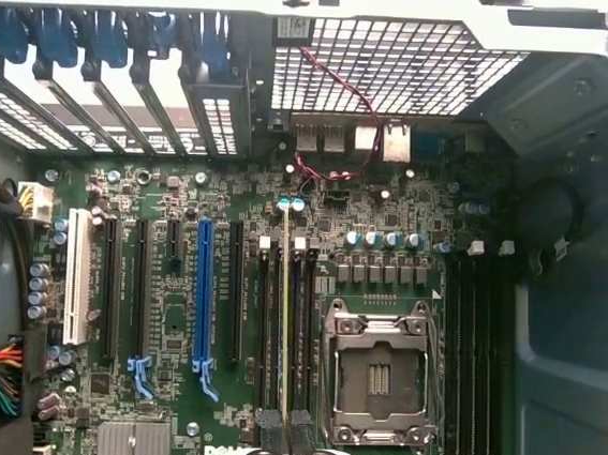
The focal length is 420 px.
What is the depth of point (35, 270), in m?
0.272
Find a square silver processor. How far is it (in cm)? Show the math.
Position in the image: (377, 352)
Edges: (380, 315), (380, 444)
Size in pixels = 444 − 315 = 129 px
Actual size ≈ 8.4 cm
Distance from the camera = focal length × actual size / size in pixels = 420 × 8.4 / 129 = 27.3 cm
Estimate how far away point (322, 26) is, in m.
0.164
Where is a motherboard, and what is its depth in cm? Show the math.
Position in the image: (208, 294)
Edges: (47, 337), (466, 314)
Size in pixels = √((466 − 47)² + (337 − 314)²) = 420 px
Actual size ≈ 27.6 cm
Distance from the camera = focal length × actual size / size in pixels = 420 × 27.6 / 420 = 27.6 cm
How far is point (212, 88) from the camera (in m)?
0.179
